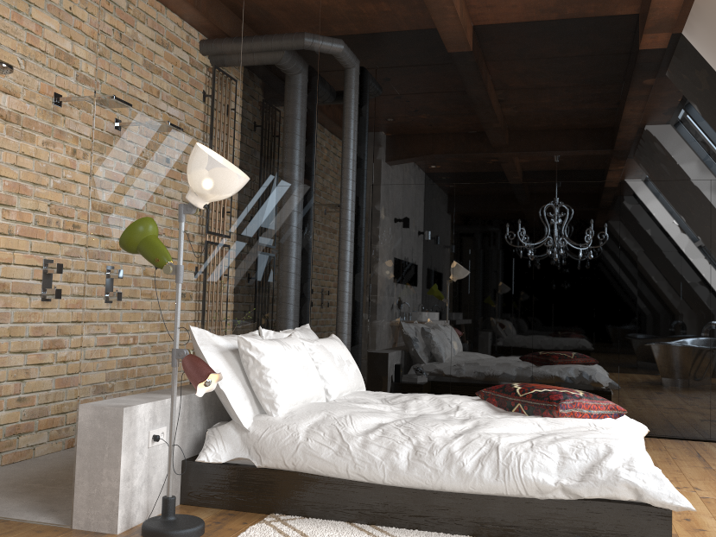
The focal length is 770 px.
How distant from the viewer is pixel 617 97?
6184mm

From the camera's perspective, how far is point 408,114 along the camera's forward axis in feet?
21.8

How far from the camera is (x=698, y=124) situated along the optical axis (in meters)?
6.01

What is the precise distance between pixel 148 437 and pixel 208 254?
1245mm

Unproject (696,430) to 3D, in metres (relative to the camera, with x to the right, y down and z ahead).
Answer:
(2.58, 1.23, 5.89)

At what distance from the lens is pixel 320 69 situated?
22.6 ft

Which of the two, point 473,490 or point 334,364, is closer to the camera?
point 473,490

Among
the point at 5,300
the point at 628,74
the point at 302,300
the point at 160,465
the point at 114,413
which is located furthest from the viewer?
the point at 628,74

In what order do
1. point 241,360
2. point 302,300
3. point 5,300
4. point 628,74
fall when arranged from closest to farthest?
point 241,360 → point 5,300 → point 302,300 → point 628,74

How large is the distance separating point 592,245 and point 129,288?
13.1ft

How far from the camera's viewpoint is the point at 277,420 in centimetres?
350

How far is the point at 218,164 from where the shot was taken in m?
3.01

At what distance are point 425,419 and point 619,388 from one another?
3.01 m

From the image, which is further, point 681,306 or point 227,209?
point 681,306

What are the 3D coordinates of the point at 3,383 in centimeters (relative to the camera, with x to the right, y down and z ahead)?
(-194, 63, 416)

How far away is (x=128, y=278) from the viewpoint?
343cm

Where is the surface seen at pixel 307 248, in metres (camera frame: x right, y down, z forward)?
(-0.38, -0.15, 5.74)

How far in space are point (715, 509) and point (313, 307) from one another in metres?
3.77

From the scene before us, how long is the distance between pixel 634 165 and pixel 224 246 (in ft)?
11.5

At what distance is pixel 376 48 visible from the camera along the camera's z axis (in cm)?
675

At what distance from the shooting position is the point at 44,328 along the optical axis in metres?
4.47

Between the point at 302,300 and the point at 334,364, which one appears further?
the point at 302,300

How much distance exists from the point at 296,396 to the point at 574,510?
4.49 ft
